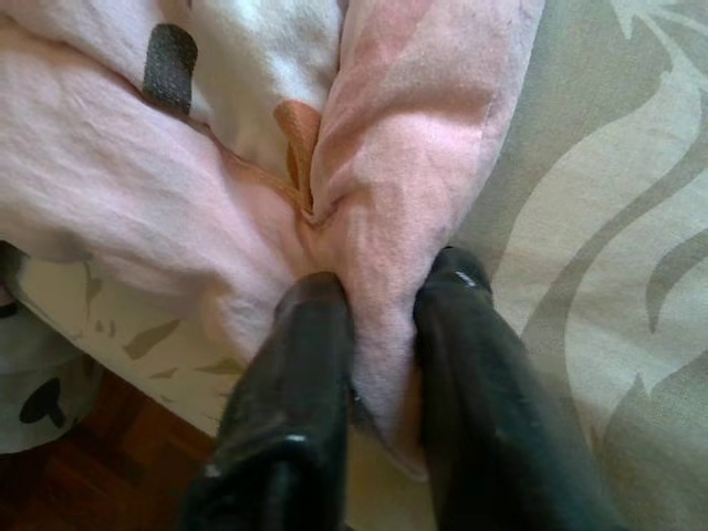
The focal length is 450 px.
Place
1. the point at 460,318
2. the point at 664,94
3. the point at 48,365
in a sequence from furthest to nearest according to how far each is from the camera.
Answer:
1. the point at 48,365
2. the point at 664,94
3. the point at 460,318

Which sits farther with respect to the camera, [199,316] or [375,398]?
[199,316]

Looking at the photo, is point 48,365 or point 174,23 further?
point 48,365

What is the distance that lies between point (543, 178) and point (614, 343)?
0.130 feet

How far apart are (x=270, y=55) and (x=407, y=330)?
0.062 meters

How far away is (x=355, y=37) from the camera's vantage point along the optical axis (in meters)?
0.087

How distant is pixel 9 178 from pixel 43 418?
0.519 ft

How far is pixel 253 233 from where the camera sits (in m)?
0.102

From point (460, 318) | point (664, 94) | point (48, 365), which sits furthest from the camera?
point (48, 365)

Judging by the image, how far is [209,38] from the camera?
9.3cm

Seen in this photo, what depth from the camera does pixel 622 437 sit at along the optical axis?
95 mm

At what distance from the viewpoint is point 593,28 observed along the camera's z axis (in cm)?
9.3

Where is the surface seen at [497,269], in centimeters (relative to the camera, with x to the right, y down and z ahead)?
(3.3, 0.2, 10.1)

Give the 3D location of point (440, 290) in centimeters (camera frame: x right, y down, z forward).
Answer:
(1.6, 0.5, 8.0)

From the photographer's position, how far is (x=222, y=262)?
0.097 m

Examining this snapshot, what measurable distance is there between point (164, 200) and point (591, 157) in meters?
0.091

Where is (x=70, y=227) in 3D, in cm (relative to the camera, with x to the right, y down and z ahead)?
(-6.0, -0.7, 9.3)

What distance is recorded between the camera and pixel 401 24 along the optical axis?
0.081 m

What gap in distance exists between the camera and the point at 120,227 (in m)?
0.094

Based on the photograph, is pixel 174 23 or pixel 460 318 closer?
pixel 460 318

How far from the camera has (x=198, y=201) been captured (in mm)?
98

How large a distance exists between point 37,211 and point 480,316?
0.300 feet

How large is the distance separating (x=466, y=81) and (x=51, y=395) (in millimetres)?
216
